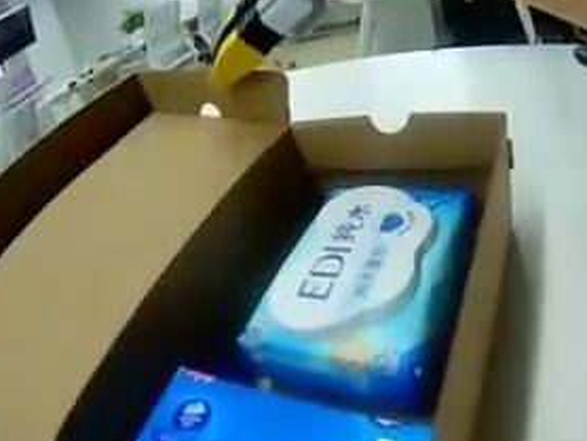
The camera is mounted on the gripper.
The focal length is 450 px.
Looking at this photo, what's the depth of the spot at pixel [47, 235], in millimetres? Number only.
266
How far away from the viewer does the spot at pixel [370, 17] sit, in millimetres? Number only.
1999
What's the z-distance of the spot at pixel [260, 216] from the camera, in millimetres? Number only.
286
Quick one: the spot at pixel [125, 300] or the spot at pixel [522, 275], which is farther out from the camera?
spot at pixel [522, 275]
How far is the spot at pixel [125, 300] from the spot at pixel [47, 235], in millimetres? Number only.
105
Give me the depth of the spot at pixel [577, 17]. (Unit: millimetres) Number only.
217
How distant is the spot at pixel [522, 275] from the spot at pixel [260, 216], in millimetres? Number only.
174
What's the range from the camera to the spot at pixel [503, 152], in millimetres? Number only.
215
